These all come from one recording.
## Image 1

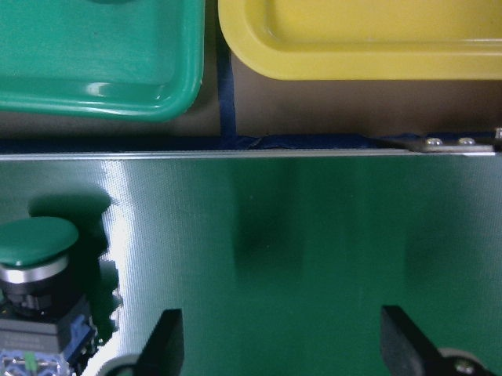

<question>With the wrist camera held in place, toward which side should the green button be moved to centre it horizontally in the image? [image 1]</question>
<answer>Right.</answer>
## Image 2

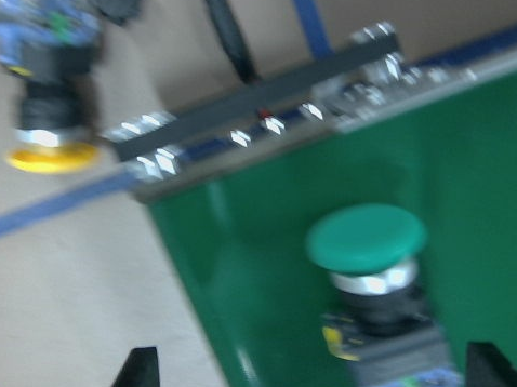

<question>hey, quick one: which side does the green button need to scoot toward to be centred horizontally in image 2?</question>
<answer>Left.</answer>
